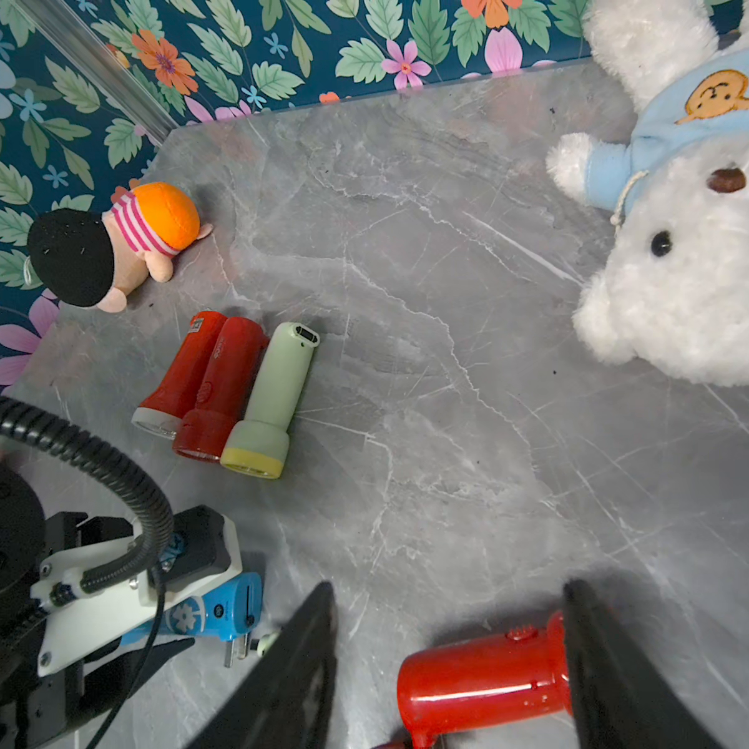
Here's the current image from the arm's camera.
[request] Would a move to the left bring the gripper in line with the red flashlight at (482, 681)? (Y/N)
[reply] N
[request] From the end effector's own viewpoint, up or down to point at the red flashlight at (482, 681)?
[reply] down
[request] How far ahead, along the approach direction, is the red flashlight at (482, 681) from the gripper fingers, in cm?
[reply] about 6.1 cm
